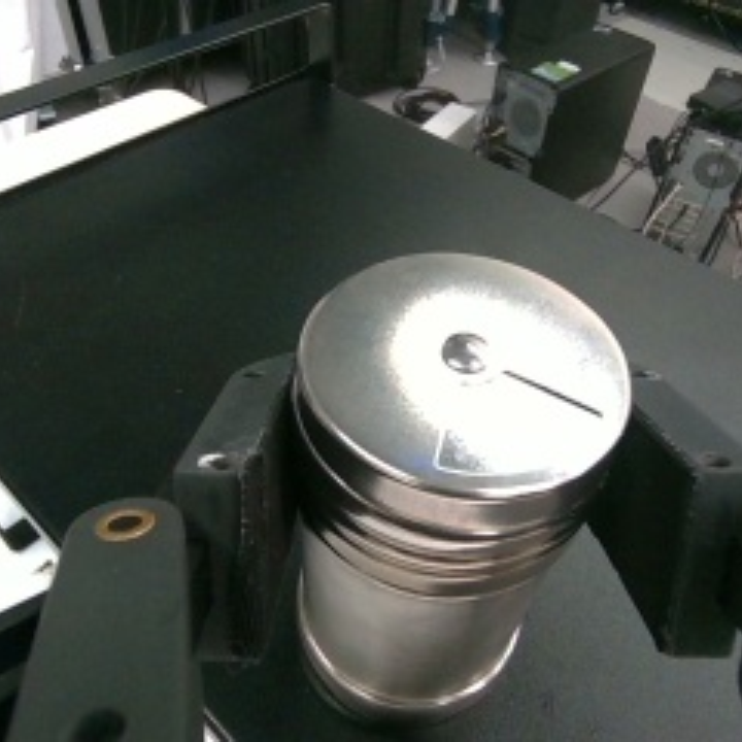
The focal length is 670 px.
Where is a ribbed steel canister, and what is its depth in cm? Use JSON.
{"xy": [465, 394], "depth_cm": 6.5}
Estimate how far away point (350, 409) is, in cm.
6.3
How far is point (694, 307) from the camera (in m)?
0.21
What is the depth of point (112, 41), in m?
1.78
